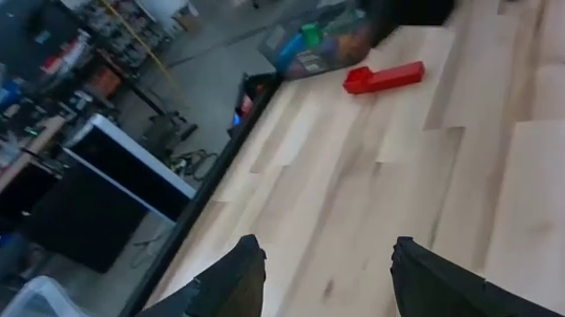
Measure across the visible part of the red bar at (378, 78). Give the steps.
Real size ≈ 10.9 cm
Edges: (343, 82), (424, 74)
Size in pixels = √((424 - 343)² + (82 - 74)²) = 81 px
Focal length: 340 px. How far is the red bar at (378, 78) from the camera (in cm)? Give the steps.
Depth = focal length · real size / size in pixels = 340 · 10.9 / 81 = 45.8 cm
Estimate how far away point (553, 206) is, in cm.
25.6
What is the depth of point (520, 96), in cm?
33.1
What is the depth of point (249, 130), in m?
0.60
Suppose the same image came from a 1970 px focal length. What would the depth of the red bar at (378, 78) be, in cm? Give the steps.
Depth = focal length · real size / size in pixels = 1970 · 10.9 / 81 = 265.1 cm
